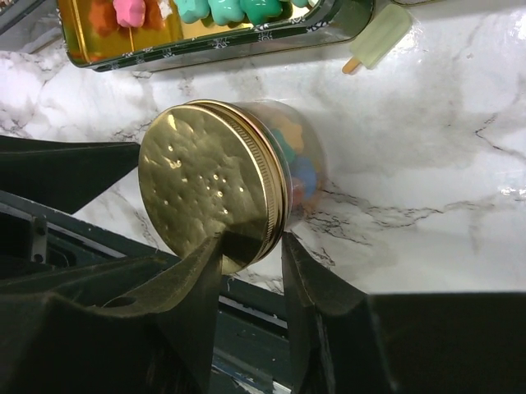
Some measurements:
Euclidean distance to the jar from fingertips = 4 cm
